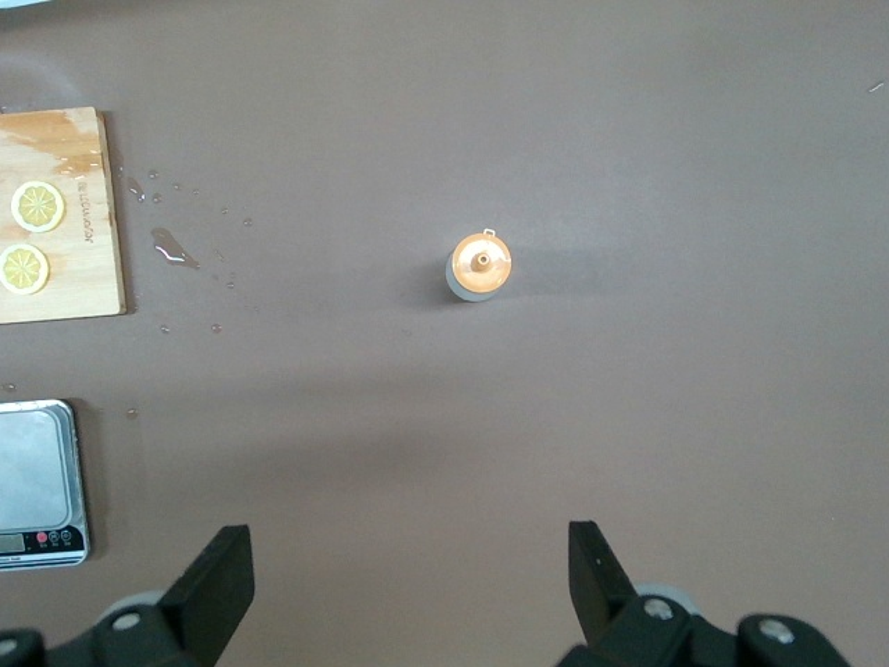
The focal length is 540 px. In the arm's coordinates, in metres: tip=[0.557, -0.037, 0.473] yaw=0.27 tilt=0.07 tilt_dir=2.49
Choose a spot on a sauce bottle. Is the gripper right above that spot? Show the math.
Sauce bottle: pixel (479, 266)
Going straight down, the gripper lands at: (452, 362)
Offset right in the picture ≈ 0.029 m
Offset up in the picture ≈ 0.101 m
Picture right, in the arm's axes = (cos(yaw), sin(yaw)) = (cos(0.27), sin(0.27)) = (0.964, 0.267)
Picture up, in the arm's axes = (-sin(yaw), cos(yaw)) = (-0.267, 0.964)
Move = offset right × picture right + offset up × picture up = 0.029 × (0.964, 0.267) + 0.101 × (-0.267, 0.964) = (0.001, 0.105) m
New position = tip + move = (0.557, -0.037) + (0.001, 0.105) = (0.558, 0.068) m
Length of the move = √(0.001² + 0.105²) = 0.105 m
Lined up (within 0.02 m)? 0.105 ≥ 0.02, so no
